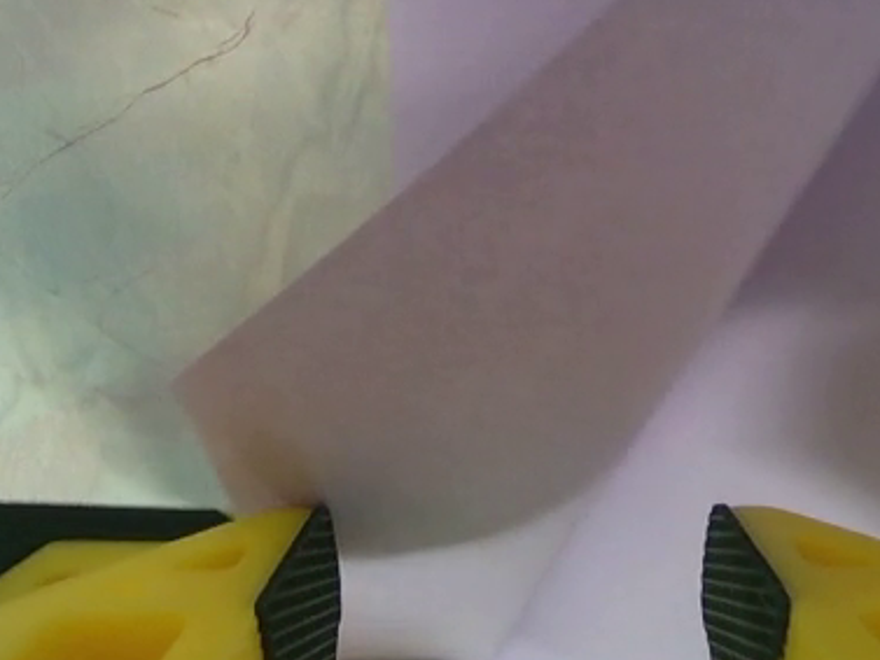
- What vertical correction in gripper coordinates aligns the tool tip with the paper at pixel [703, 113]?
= 0.039 m up
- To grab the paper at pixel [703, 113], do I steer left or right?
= right
